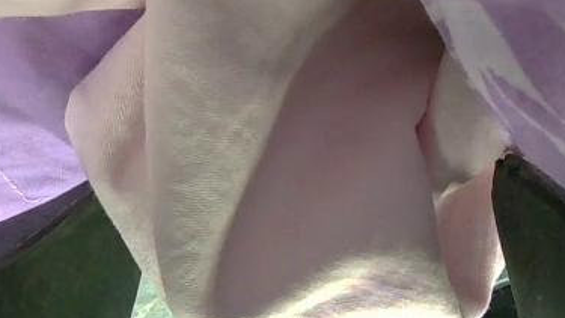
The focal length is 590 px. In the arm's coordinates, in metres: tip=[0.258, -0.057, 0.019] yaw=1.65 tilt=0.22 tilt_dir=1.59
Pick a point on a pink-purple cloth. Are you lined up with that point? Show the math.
Pink-purple cloth: pixel (284, 184)
Spot straight below the gripper: (313, 140)
Gap right in the image ≈ -0.012 m
Gap up in the image ≈ 0.041 m, after correcting for the viewing angle (in raw pixels, the point is below the landing spot)
Image right, in the arm's axes = (cos(yaw), sin(yaw)) = (cos(1.65), sin(1.65)) = (-0.079, 0.997)
Image up, in the arm's axes = (-sin(yaw), cos(yaw)) = (-0.997, -0.079)
Move = gap right × image right + gap up × image up = -0.012 × (-0.079, 0.997) + 0.041 × (-0.997, -0.079) = (-0.040, -0.015) m
Target = tip + move = (0.258, -0.057) + (-0.040, -0.015) = (0.218, -0.072) m
Distance to move = √((-0.040)² + (-0.015)²) = 0.043 m
Lined up (within 0.02 m)? 0.043 ≥ 0.02, so no
